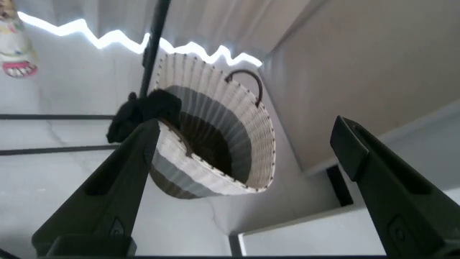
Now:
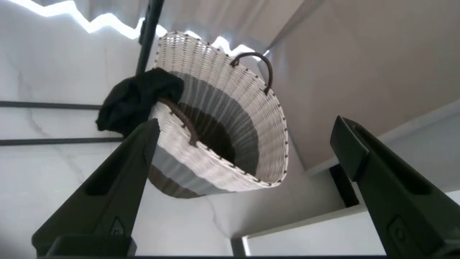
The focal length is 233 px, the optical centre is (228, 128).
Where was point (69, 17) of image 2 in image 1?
[81, 35]
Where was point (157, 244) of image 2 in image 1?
[161, 240]
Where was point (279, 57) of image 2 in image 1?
[278, 62]
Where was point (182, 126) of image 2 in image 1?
[179, 140]
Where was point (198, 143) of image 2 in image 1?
[192, 155]
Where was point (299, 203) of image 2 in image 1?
[295, 202]
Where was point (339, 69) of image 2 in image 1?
[333, 76]
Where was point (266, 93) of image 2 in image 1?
[257, 106]
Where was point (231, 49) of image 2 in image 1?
[233, 57]
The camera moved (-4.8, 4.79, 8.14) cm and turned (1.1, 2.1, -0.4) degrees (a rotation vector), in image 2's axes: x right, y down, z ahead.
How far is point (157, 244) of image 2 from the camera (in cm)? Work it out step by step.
Same point in image 1: (161, 240)
Lens distortion: small
With the camera's turn undone = (161, 240) rotated by (-1.1, -2.1, 0.4) degrees = (150, 246)
Shift in x = 150 - 157 = -7 px, too small to triangulate
Depth ~ 78.7 cm
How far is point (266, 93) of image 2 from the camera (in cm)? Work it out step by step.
Same point in image 1: (257, 106)
Lens distortion: small
With the camera's turn undone = (257, 106) rotated by (-1.1, -2.1, 0.4) degrees = (248, 111)
Shift in x = 248 - 266 = -18 px
Pixels from centre = 248 - 228 = 20 px
Depth = (focal length * move right - pixels from centre * move ahead) / shift = (233 * (-4.8) - 20 * 8.14) / (-18) = (-1118.4 - 162.8) / (-18) = -1281.2 / (-18) = 71.2 cm
